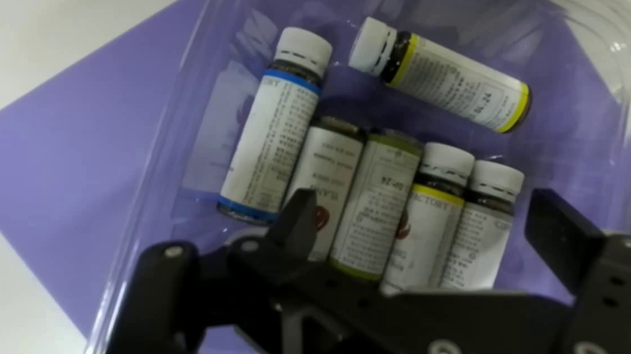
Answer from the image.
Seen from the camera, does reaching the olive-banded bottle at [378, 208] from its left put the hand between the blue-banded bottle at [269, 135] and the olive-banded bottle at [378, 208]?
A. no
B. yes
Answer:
B. yes
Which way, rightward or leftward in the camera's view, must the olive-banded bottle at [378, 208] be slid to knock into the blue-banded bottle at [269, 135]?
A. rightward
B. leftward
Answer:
B. leftward
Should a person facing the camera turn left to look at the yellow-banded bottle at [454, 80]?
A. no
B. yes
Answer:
B. yes
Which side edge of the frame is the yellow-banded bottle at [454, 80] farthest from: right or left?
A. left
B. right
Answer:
A. left
